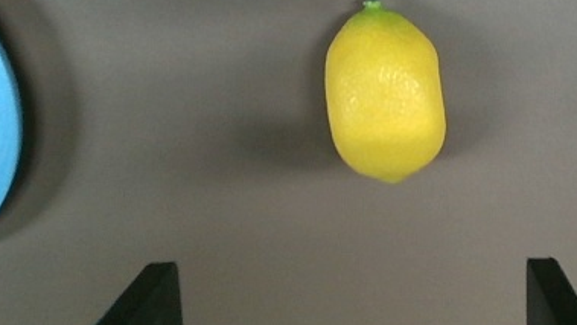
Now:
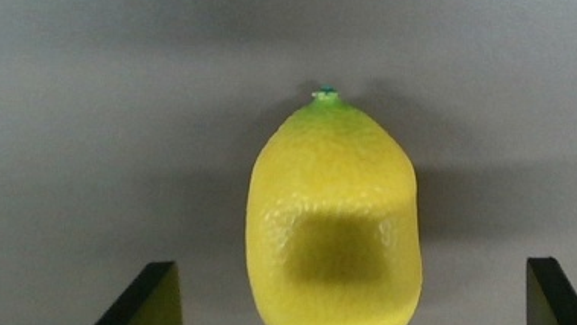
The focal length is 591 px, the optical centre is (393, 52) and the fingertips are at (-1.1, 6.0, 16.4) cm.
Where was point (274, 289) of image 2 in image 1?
[349, 126]
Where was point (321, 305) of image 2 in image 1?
[382, 137]
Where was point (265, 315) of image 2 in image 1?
[343, 148]
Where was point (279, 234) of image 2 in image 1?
[350, 90]
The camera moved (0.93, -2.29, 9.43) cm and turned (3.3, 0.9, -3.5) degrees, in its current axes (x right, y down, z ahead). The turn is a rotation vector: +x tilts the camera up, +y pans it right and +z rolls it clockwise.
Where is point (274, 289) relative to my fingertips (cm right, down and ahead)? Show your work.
In image 1: (349, 126)
Lens distortion: small
With the camera's turn undone = (349, 126) rotated by (-3.3, -0.9, 3.5) degrees = (334, 158)
Disparity in y = 158 - 289 = -131 px
Pixels from centre = 158 - 52 = 106 px
Depth = (focal length * move down - pixels from centre * move ahead) / disparity = (591 * (-2.29) - 106 * 9.43) / (-131) = (-1353.39 - 999.58) / (-131) = -2352.97 / (-131) = 18.0 cm
Right of the camera = (x - centre x) * depth / focal length = (274 - 393) * 18.0 / 591 = -3.6 cm
Down from the camera = (y - centre y) * depth / focal length = (289 - 52) * 18.0 / 591 = 7.2 cm
From the fingertips = (right, down, depth) - fingertips = (-3.6, 7.2, 18.0) - (-1.1, 6.0, 16.4) = (-2.5, 1.2, 1.6) cm
Would closing now pinch that exact spot? maybe
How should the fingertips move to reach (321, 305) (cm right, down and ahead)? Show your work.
In image 1: (382, 137)
Lens distortion: small
With the camera's turn undone = (382, 137) rotated by (-3.3, -0.9, 3.5) degrees = (366, 171)
Disparity in y = 171 - 305 = -134 px
Pixels from centre = 171 - 52 = 119 px
Depth = (focal length * move down - pixels from centre * move ahead) / disparity = (591 * (-2.29) - 119 * 9.43) / (-134) = (-1353.39 - 1122.17) / (-134) = -2475.56 / (-134) = 18.5 cm
Right of the camera = (x - centre x) * depth / focal length = (321 - 393) * 18.5 / 591 = -2.3 cm
Down from the camera = (y - centre y) * depth / focal length = (305 - 52) * 18.5 / 591 = 7.9 cm
From the fingertips = (right, down, depth) - fingertips = (-2.3, 7.9, 18.5) - (-1.1, 6.0, 16.4) = (-1.2, 1.9, 2.1) cm
Would closing now pinch that exact spot? no
